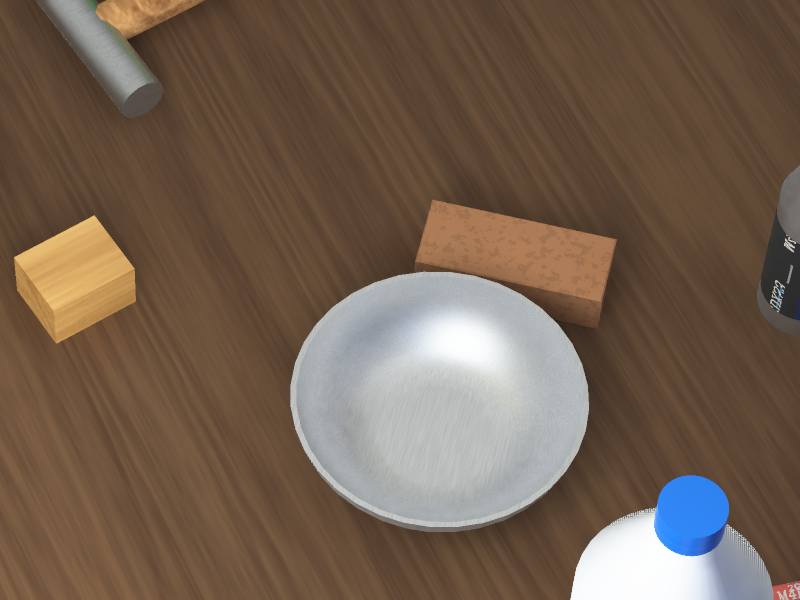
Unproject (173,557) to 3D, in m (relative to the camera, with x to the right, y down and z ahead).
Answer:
(-0.116, 0.132, 1.799)

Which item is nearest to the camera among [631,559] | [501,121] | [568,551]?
[631,559]

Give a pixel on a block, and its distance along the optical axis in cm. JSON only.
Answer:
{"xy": [75, 279], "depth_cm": 185.1}

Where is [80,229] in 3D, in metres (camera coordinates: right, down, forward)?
(-0.170, -0.037, 1.868)

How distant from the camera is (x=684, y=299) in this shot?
189.7cm

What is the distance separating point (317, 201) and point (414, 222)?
0.05m

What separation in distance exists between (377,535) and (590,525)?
111 millimetres

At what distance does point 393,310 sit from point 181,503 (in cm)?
15.3

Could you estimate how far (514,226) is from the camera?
1884 mm

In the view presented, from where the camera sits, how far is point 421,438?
1.84 m

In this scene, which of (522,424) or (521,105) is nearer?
(522,424)

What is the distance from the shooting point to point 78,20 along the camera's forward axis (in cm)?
195.1

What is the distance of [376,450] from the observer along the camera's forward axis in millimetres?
1834

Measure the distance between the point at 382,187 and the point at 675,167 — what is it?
163 millimetres

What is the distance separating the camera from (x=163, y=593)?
1788mm

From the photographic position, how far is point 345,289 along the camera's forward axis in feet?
6.21

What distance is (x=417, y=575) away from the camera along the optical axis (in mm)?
1799

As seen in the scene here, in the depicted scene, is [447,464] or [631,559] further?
[447,464]

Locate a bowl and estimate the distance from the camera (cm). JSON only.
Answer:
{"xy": [439, 401], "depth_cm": 185.1}
